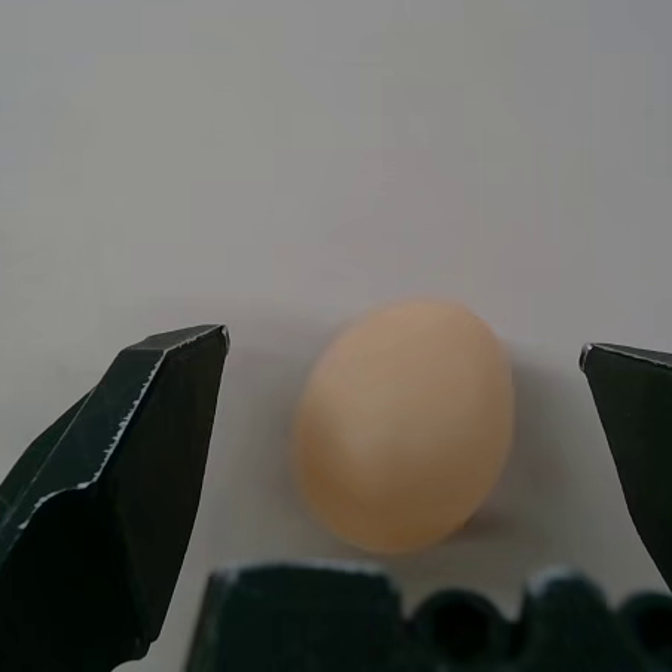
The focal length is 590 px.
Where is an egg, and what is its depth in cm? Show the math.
Location: (403, 427)
Edges: (402, 302), (402, 552)
Size in the image = 552 - 302 = 250 px
Real size ≈ 4.5 cm
Depth = focal length · real size / size in the image = 590 · 4.5 / 250 = 10.6 cm
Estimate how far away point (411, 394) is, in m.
0.101
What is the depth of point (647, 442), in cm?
8.1
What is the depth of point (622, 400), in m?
0.089
